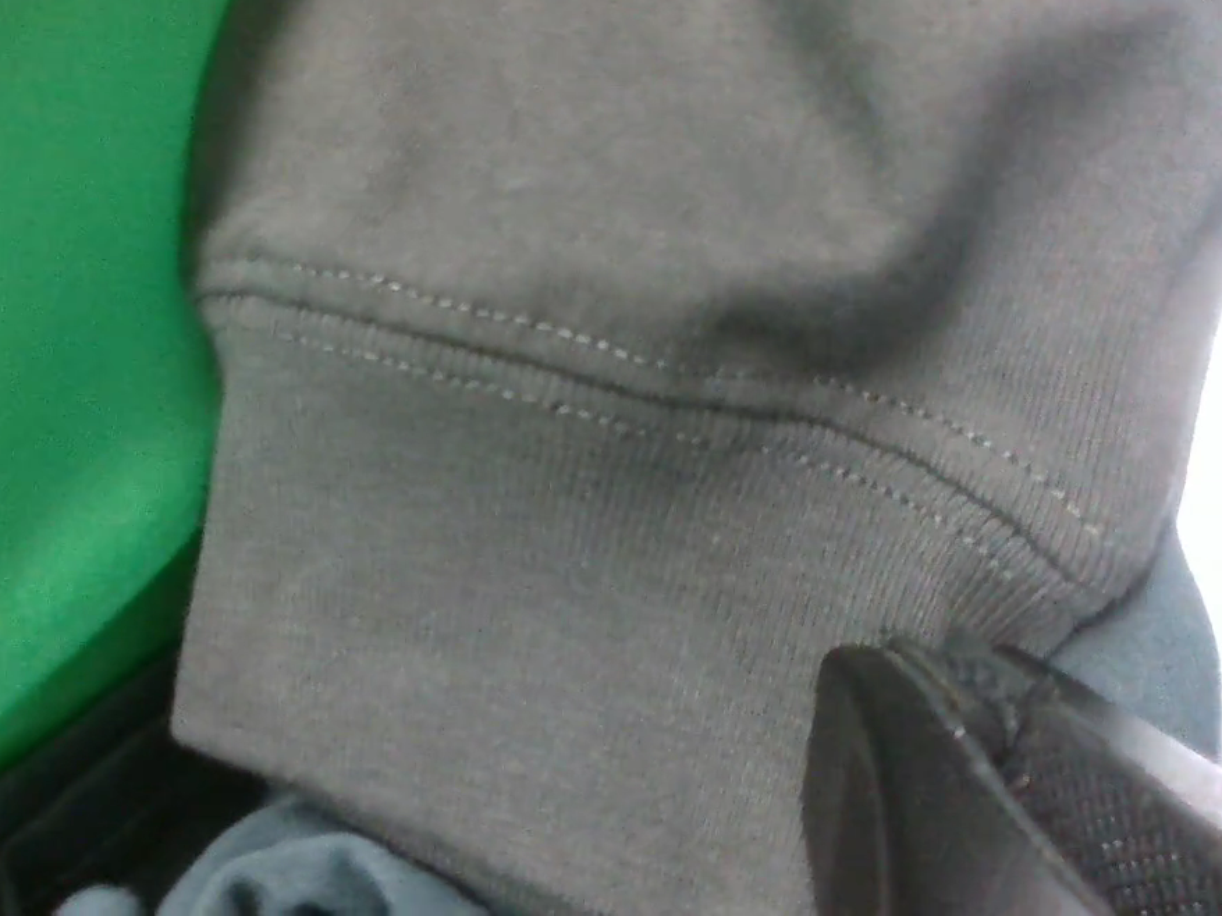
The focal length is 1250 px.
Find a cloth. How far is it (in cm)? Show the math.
Location: (725, 215)
Endpoints: (222, 405), (1191, 417)
Size in pixels = √((1191 − 222)² + (417 − 405)²) = 969 px
True size ≈ 9.6 cm
Distance = focal length × true size ÷ size in pixels = 1250 × 9.6 ÷ 969 = 12.4 cm
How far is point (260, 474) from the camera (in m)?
0.14
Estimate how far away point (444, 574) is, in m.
0.13
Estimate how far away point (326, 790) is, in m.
0.14
